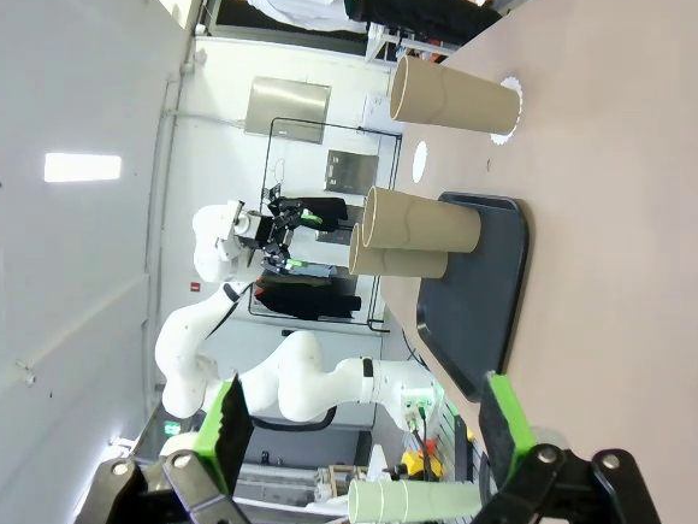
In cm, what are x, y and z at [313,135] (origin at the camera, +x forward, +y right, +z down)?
(423.6, -35.8, -126.4)

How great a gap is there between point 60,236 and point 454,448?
2.657 m

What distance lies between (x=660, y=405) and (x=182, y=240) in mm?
4501

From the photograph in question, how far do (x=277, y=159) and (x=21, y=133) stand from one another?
268.7cm

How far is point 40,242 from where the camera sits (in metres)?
2.170

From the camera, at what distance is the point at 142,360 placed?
13.472 ft

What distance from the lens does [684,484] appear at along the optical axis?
0.197m

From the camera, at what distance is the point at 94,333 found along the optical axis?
9.795ft

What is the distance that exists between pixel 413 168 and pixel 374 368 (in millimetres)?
495

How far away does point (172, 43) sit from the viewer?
3.675 metres

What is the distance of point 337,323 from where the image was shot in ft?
14.722

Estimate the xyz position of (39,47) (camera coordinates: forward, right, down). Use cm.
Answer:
(173.9, -169.3, -116.5)

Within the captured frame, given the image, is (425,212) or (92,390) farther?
(92,390)

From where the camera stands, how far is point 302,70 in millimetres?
4150

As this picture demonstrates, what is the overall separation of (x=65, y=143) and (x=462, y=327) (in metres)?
2.708

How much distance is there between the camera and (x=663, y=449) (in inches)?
8.89

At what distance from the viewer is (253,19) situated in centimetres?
408.7

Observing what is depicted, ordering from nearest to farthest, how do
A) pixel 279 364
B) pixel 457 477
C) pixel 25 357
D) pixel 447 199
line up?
pixel 447 199, pixel 457 477, pixel 279 364, pixel 25 357

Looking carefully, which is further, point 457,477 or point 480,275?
point 457,477

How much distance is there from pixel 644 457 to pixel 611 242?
178 millimetres

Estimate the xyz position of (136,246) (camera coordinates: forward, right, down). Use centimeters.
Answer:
(373.6, -197.7, -14.7)

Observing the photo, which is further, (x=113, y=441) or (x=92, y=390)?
(x=113, y=441)

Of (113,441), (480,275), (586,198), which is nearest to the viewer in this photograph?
(586,198)
